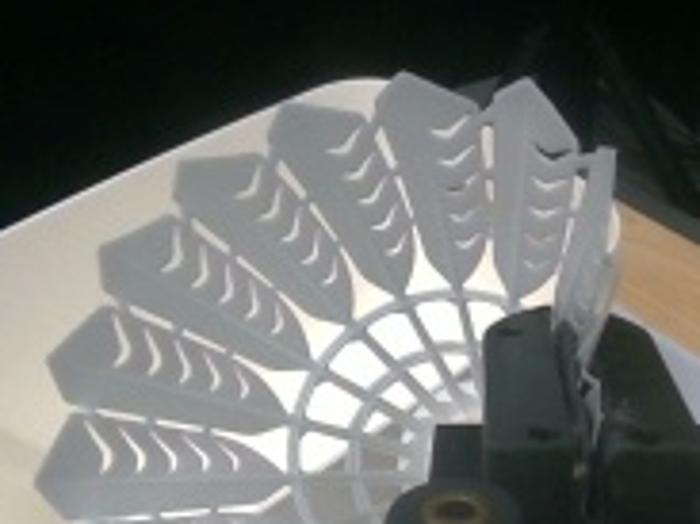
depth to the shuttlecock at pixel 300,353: 17.1 cm
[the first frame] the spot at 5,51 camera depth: 120.5 cm
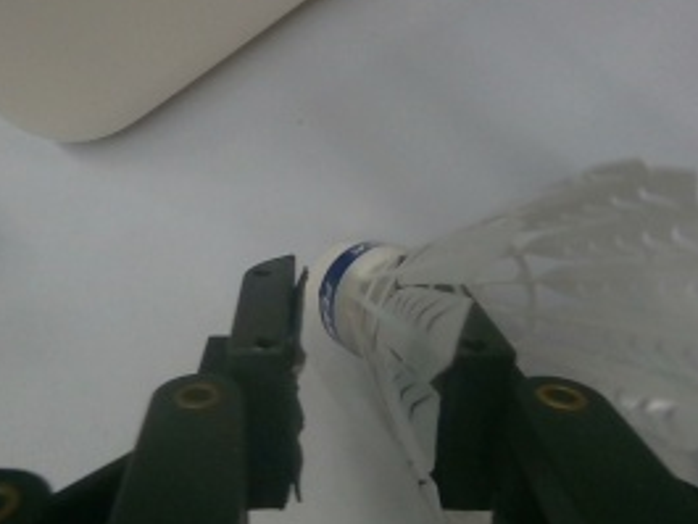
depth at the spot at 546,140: 16.2 cm
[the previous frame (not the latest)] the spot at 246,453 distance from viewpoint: 16.6 cm
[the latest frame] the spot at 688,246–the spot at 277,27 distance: 13.3 cm
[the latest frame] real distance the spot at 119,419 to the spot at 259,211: 6.9 cm
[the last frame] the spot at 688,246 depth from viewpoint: 12.8 cm
